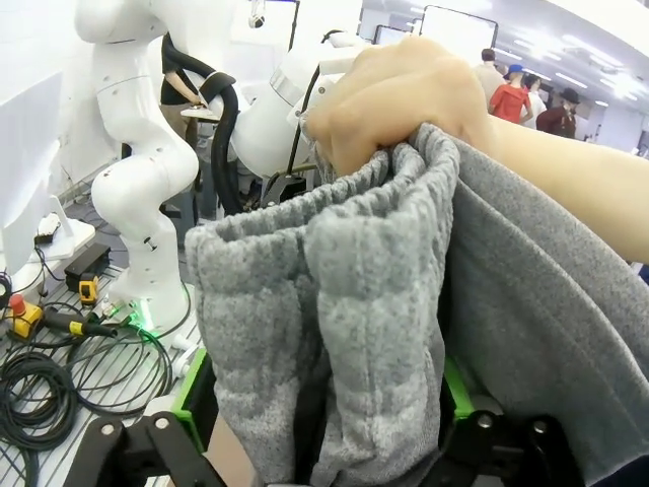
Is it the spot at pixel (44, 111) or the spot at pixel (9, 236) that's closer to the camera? The spot at pixel (9, 236).
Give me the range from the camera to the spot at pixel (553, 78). 383.2 cm.
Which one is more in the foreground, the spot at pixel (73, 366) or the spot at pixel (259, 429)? The spot at pixel (259, 429).
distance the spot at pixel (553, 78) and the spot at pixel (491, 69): 144.7 cm.
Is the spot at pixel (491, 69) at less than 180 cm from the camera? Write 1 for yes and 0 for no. 0
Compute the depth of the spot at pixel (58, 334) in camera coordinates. 66.2 cm.
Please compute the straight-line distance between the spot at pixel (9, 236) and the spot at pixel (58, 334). 24.9 cm.
